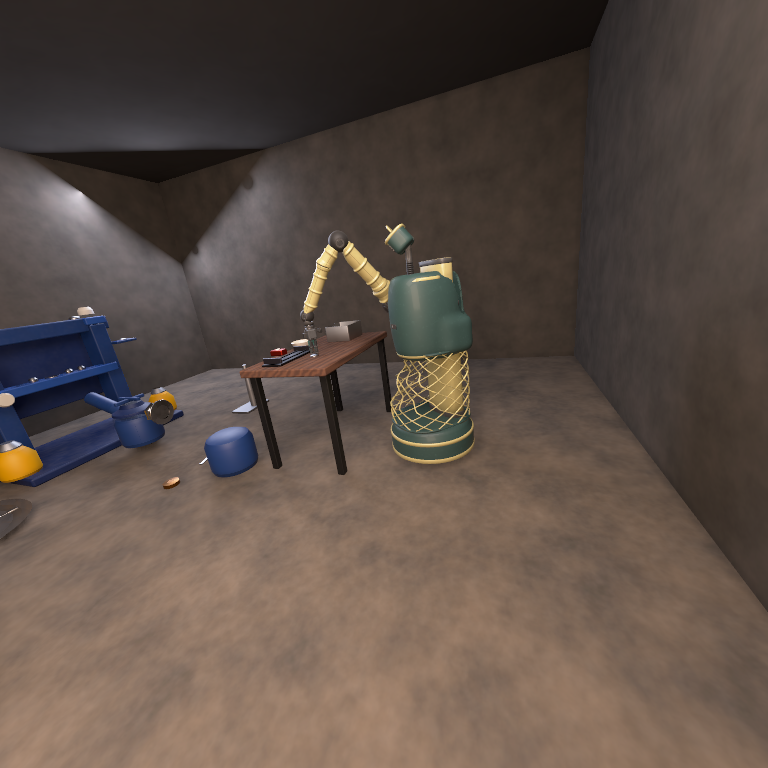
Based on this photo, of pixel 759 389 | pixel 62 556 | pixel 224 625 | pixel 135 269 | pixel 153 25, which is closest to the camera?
pixel 759 389

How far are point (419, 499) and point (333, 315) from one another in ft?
11.40

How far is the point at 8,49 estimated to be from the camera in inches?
86.81

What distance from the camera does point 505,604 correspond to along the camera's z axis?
3.844 ft

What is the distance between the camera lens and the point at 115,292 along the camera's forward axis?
14.355ft

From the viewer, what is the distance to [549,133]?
329.8cm

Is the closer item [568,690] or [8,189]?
[568,690]

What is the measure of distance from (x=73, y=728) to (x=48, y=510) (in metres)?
1.71

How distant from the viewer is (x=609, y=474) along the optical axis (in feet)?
5.81

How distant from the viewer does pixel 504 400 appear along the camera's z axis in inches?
113.81

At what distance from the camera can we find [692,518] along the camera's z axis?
142.6 centimetres

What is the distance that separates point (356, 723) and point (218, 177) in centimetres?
574.2

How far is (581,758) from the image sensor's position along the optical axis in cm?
79.3

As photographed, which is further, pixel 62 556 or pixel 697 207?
pixel 62 556

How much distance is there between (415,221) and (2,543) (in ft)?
14.28

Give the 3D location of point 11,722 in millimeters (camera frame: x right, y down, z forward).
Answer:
(-1146, 1042, 1016)

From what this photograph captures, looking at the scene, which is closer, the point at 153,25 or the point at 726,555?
the point at 726,555

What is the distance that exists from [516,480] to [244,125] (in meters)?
4.40

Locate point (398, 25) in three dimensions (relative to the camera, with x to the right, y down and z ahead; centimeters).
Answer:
(10.8, -265.9, 244.8)

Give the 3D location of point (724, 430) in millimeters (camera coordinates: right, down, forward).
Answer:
(1276, 174, 1237)

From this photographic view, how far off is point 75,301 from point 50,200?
3.679 feet

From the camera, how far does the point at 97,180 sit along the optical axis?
419.8cm

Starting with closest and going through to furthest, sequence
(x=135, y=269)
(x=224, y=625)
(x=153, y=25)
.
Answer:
(x=224, y=625) < (x=153, y=25) < (x=135, y=269)
